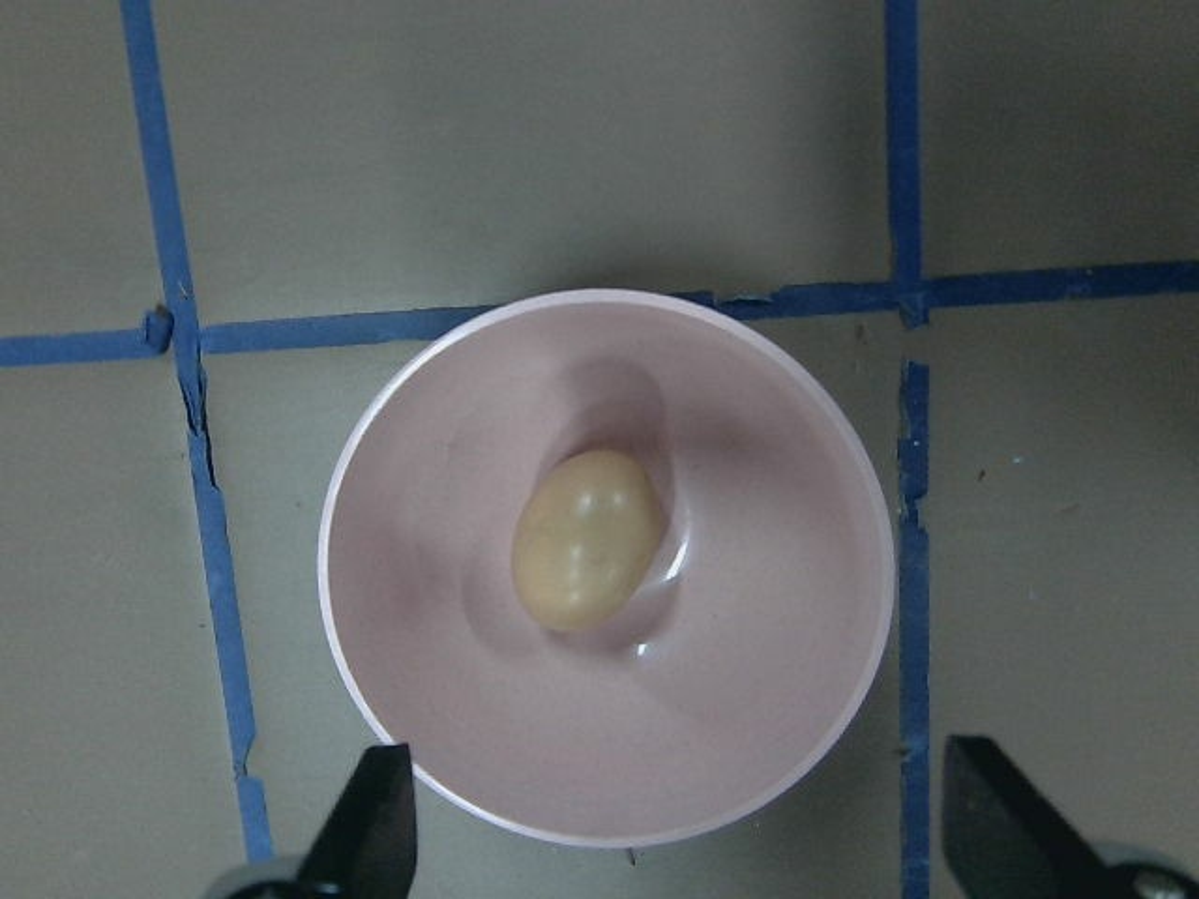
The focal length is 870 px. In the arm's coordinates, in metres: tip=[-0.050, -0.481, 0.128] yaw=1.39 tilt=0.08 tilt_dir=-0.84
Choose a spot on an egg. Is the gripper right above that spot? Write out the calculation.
Egg: pixel (592, 523)
Going straight down, the gripper lands at: (661, 560)
Offset right in the picture ≈ -0.021 m
Offset up in the picture ≈ 0.019 m
Picture right, in the arm's axes = (cos(yaw), sin(yaw)) = (cos(1.39), sin(1.39)) = (0.180, 0.984)
Picture up, in the arm's axes = (-sin(yaw), cos(yaw)) = (-0.984, 0.180)
Move = offset right × picture right + offset up × picture up = -0.021 × (0.180, 0.984) + 0.019 × (-0.984, 0.180) = (-0.022, -0.017) m
Target = tip + move = (-0.050, -0.481) + (-0.022, -0.017) = (-0.072, -0.498) m
Distance to move = √((-0.022)² + (-0.017)²) = 0.028 m
Lined up (within 0.02 m)? 0.028 ≥ 0.02, so no
